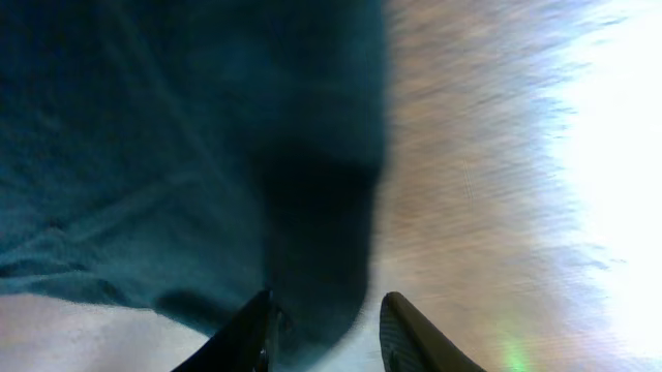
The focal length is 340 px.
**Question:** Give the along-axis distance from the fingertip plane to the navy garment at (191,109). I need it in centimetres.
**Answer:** It's 1.2 centimetres.

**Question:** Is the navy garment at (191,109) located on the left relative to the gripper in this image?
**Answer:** yes

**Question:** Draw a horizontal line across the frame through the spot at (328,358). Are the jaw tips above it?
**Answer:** Yes.

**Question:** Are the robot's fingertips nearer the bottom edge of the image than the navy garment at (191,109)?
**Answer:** Yes.

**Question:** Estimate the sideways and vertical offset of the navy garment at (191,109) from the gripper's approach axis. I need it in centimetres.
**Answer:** You'd move 3.4 centimetres to the left and 5.4 centimetres up.

